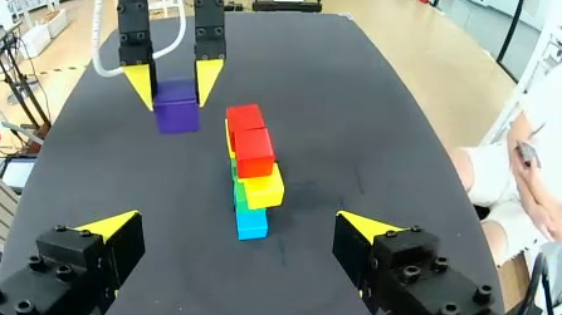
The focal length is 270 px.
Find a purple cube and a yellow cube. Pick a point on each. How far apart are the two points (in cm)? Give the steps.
Purple cube: at (174, 101), depth ≈ 17.9 cm
Yellow cube: at (263, 191), depth ≈ 22.1 cm
Difference across the image ≈ 9.8 cm
Depth difference = 22.1 - 17.9 = 4.2 cm
Distance = sqrt(difference across the image^2 + depth difference^2) = sqrt(9.8^2 + 4.2^2) = 10.7 cm
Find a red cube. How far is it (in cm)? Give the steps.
Pixel: (255, 151)
Edges: (255, 129), (255, 176)
Size in the image = 176 - 129 = 47 px
True size ≈ 3.9 cm
Depth = focal length * true size / size in the image = 270 * 3.9 / 47 = 22.4 cm
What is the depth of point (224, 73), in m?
0.491
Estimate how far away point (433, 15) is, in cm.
295.2
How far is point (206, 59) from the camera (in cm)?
17.6
